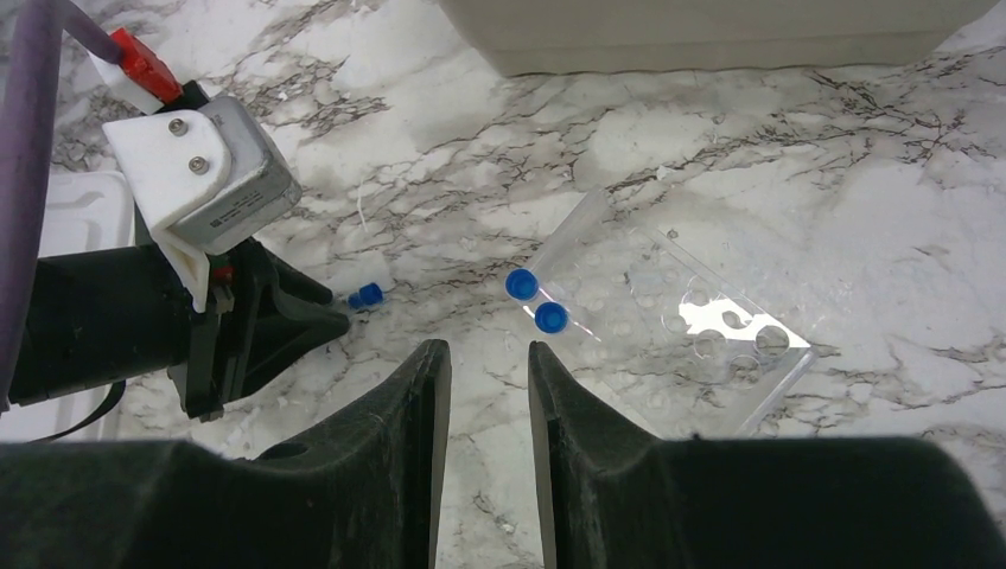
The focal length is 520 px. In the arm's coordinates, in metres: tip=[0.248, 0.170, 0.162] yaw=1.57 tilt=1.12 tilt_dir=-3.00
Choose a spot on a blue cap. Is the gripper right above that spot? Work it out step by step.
Blue cap: at (549, 314)
Where the gripper would land: (574, 377)
Offset right in the image ≈ 0.004 m
Offset up in the image ≈ 0.022 m
Image right, in the arm's axes = (cos(yaw), sin(yaw)) = (cos(1.57), sin(1.57)) = (0.001, 1.000)
Image up, in the arm's axes = (-sin(yaw), cos(yaw)) = (-1.000, 0.001)
Move = offset right * image right + offset up * image up = 0.004 * (0.001, 1.000) + 0.022 * (-1.000, 0.001) = (-0.022, 0.004) m
Target = tip + move = (0.248, 0.170) + (-0.022, 0.004) = (0.226, 0.174) m
Length of the move = sqrt((-0.022)^2 + 0.004^2) = 0.022 m
Lined up (within 0.02 m)? 0.022 >= 0.02, so no
